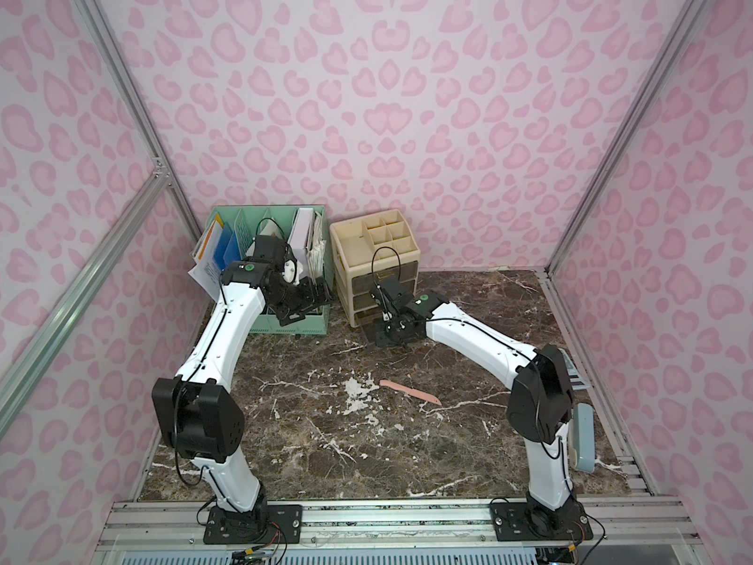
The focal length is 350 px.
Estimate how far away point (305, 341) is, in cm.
105.8
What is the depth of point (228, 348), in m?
0.503
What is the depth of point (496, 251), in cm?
122.1
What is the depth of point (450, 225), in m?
1.139
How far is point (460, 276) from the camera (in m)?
1.221
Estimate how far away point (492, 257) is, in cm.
123.8
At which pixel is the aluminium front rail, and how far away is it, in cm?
(127, 525), 75.6 cm
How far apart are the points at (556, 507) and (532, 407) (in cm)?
26.9
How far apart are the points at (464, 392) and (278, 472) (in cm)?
50.8
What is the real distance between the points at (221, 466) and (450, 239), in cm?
93.7
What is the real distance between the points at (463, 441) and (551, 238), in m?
0.740
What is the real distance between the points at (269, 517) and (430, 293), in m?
0.587
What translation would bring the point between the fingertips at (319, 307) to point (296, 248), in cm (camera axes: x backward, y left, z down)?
-10.0, 7.6, -15.5
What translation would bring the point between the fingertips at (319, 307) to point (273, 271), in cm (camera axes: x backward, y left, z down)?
22.9, 5.2, -6.6
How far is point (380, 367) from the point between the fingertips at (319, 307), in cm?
27.3
